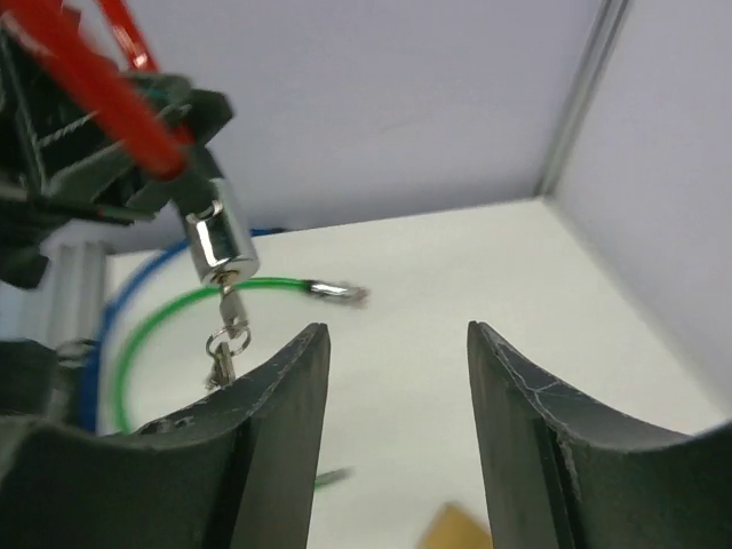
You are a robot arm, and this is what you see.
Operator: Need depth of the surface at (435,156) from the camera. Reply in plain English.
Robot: About 79.4 cm from the camera.
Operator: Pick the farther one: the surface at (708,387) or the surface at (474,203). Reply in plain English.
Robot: I'd go with the surface at (474,203).
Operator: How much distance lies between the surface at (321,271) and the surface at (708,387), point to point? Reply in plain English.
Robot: Roughly 53.3 cm.
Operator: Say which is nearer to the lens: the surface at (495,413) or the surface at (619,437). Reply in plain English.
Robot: The surface at (619,437) is closer to the camera.
